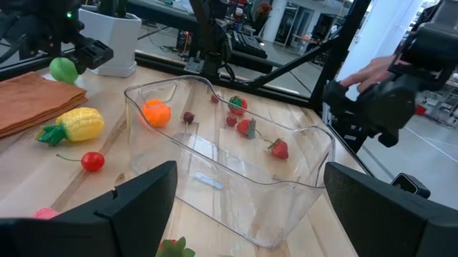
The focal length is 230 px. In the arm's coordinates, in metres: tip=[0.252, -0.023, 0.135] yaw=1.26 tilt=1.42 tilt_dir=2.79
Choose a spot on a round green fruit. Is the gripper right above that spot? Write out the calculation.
Round green fruit: pixel (63, 69)
Where the gripper would land: below the image
Gap right in the image ≈ -0.281 m
Gap up in the image ≈ 0.308 m
Image right, in the arm's axes = (cos(yaw), sin(yaw)) = (cos(1.26), sin(1.26)) = (0.306, 0.952)
Image up, in the arm's axes = (-sin(yaw), cos(yaw)) = (-0.952, 0.306)
Move = gap right × image right + gap up × image up = -0.281 × (0.306, 0.952) + 0.308 × (-0.952, 0.306) = (-0.379, -0.173) m
Target = tip + move = (0.252, -0.023) + (-0.379, -0.173) = (-0.127, -0.196) m
Distance to move = √((-0.379)² + (-0.173)²) = 0.417 m
Lined up (within 0.02 m)? 0.417 ≥ 0.02, so no
